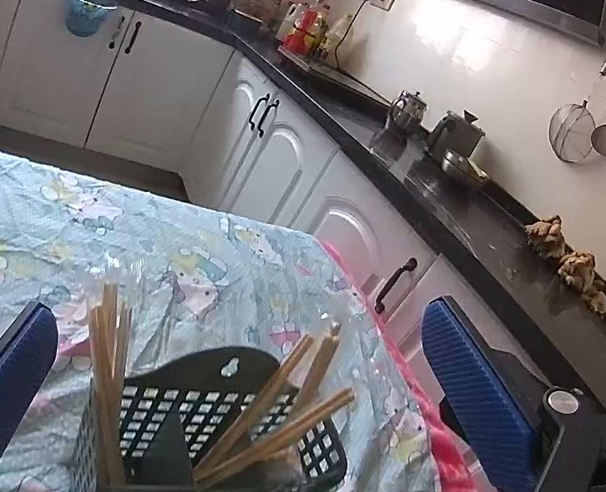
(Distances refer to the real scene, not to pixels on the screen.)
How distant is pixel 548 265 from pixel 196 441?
89.3 centimetres

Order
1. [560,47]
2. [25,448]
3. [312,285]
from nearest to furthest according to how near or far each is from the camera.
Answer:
[25,448], [312,285], [560,47]

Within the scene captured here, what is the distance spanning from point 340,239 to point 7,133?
1.318 metres

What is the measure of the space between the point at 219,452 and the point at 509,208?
113.9cm

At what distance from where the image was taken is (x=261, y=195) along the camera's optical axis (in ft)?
4.183

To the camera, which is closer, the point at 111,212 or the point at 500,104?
the point at 111,212

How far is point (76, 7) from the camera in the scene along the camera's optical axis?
114.2 cm

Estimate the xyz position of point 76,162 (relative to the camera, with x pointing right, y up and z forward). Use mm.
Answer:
(-852, 304, 1528)

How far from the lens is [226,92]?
5.167 ft

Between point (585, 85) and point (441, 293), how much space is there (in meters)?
0.808

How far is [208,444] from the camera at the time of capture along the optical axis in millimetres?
328

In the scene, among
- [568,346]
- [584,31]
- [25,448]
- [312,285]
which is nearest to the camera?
[25,448]

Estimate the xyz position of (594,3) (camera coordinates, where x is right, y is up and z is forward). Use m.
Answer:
(0.819, 0.596, 0.892)

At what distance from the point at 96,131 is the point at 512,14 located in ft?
5.165

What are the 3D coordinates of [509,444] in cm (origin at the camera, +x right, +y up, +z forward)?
(4.1, -3.9, 7.4)

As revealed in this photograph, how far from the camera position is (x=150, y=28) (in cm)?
138.4

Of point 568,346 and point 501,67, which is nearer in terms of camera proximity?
point 568,346

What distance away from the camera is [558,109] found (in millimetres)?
1092

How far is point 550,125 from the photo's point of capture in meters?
1.112

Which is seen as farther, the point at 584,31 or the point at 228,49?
the point at 228,49

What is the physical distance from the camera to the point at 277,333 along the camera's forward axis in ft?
1.864

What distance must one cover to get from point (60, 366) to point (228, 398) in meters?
0.168

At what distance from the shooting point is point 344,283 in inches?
29.16
